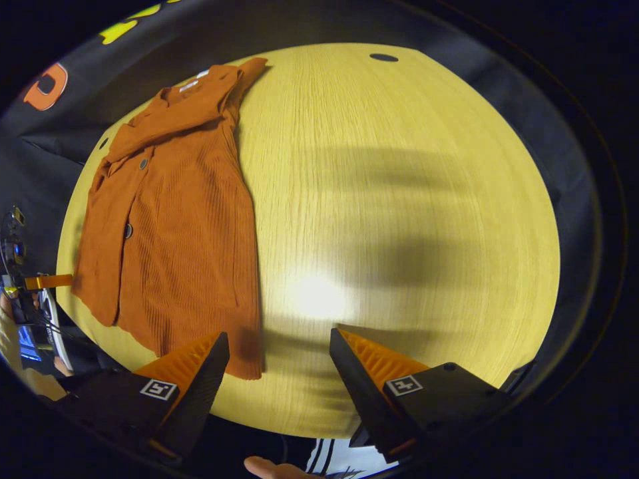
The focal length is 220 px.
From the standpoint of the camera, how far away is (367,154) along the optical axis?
0.645 ft

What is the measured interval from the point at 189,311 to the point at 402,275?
7.84 inches

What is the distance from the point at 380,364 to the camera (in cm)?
9.3

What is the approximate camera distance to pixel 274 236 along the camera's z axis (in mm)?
188

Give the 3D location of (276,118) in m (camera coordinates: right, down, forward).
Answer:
(-0.046, -0.175, 0.228)

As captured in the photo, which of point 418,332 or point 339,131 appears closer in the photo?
point 418,332

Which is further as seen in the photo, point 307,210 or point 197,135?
point 197,135

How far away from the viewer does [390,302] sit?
16.0 cm

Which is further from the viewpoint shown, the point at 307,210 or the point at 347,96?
the point at 347,96

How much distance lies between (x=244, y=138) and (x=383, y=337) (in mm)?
284

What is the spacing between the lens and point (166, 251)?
0.19 m

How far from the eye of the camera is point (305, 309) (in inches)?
6.60

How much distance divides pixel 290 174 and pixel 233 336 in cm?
18.1

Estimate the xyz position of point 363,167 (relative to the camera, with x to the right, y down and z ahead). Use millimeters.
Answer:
(44, -77, 193)

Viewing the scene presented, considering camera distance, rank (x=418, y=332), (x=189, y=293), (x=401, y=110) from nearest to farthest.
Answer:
1. (x=418, y=332)
2. (x=189, y=293)
3. (x=401, y=110)

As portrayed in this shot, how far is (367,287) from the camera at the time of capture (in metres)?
0.17

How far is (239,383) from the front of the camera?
0.15 m

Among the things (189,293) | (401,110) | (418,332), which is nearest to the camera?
(418,332)

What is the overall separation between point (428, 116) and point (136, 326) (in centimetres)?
46.4

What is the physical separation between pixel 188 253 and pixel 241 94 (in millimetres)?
286

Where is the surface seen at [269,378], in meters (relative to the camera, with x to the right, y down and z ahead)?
(-0.038, 0.145, 0.153)

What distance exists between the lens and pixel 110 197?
240 mm

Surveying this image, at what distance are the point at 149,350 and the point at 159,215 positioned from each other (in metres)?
0.20
